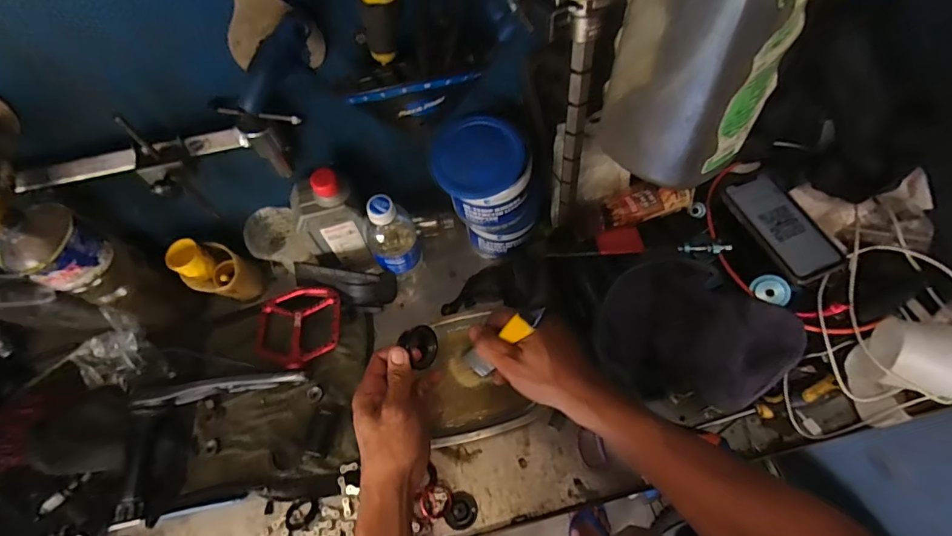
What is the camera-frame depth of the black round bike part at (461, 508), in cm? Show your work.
Edge pixels: (460, 491), (460, 530)
Real size parallel to the image plane ≈ 4.4 cm
Size in pixels = 530 - 491 = 39 px
Focal length ≈ 460 px
Distance = focal length · real size / size in pixels = 460 · 4.4 / 39 = 51.9 cm
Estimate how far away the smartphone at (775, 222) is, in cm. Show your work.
Edge pixels: (733, 185), (820, 277)
Real size parallel to the image plane ≈ 15.4 cm
Size in pixels = √((820 - 733)² + (277 - 185)²) = 127 px
Distance = focal length · real size / size in pixels = 460 · 15.4 / 127 = 55.8 cm
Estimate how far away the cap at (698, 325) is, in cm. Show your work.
Edge pixels: (605, 295), (774, 386)
Real size parallel to the image plane ≈ 21.5 cm
Size in pixels = √((774 - 605)² + (386 - 295)²) = 192 px
Distance = focal length · real size / size in pixels = 460 · 21.5 / 192 = 51.5 cm
